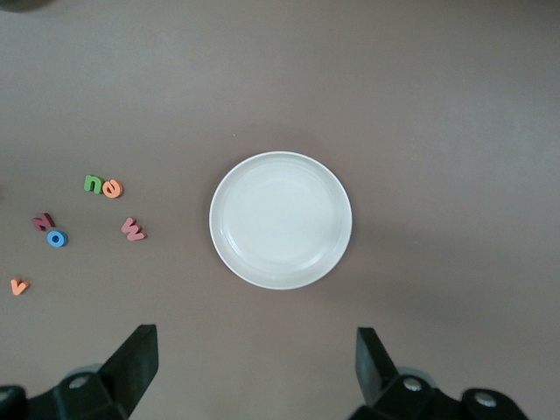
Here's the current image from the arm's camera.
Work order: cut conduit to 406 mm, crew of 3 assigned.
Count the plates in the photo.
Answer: One
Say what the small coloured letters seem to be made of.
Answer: Foam or plastic
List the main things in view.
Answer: A white plate, small coloured letters, black gripper parts, a grey surface
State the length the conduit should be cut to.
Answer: 406 mm
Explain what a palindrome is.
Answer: A palindrome is a word or phrase that reads the same forwards and backwards, such as "level".
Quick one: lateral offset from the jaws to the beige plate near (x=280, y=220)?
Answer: Maybe 11 millimeters right.
